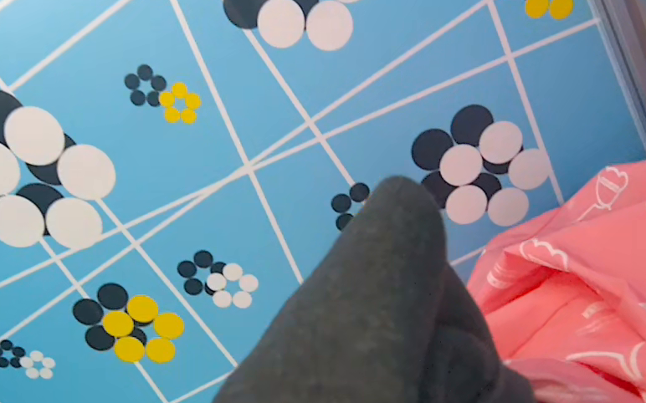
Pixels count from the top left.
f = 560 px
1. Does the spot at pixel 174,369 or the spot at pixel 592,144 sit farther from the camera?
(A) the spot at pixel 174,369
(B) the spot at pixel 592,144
A
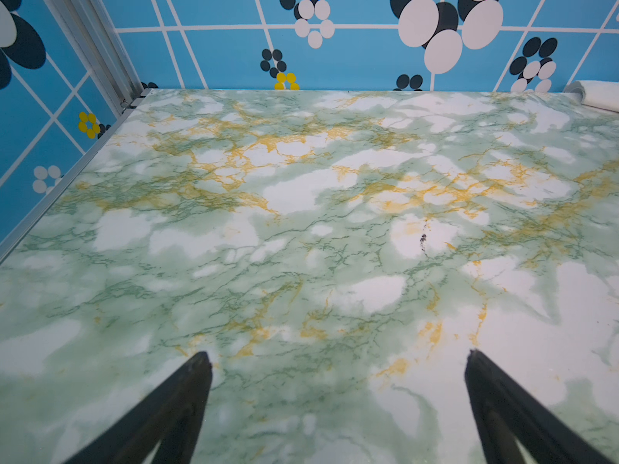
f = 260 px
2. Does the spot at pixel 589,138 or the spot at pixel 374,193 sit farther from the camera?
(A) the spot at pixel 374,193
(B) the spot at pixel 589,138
B
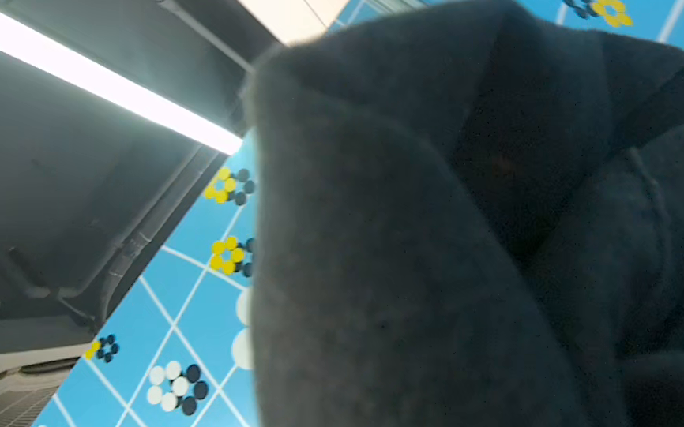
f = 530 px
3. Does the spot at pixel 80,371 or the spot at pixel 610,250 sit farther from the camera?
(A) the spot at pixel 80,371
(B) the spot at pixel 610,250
A
